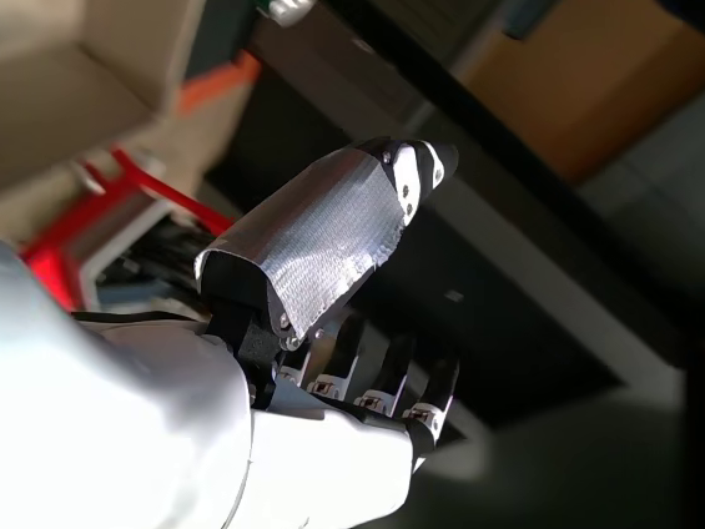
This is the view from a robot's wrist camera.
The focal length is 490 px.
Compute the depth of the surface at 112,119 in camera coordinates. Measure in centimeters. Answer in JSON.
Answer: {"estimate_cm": 36.9}
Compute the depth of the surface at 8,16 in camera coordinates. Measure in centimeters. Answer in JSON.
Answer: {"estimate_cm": 32.2}
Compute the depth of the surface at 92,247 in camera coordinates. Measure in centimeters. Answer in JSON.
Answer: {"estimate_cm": 122.4}
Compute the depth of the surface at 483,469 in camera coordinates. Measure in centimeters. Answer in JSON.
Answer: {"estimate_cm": 334.1}
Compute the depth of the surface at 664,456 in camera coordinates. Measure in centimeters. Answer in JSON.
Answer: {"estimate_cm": 241.5}
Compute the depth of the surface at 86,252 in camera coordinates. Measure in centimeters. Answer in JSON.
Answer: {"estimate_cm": 121.7}
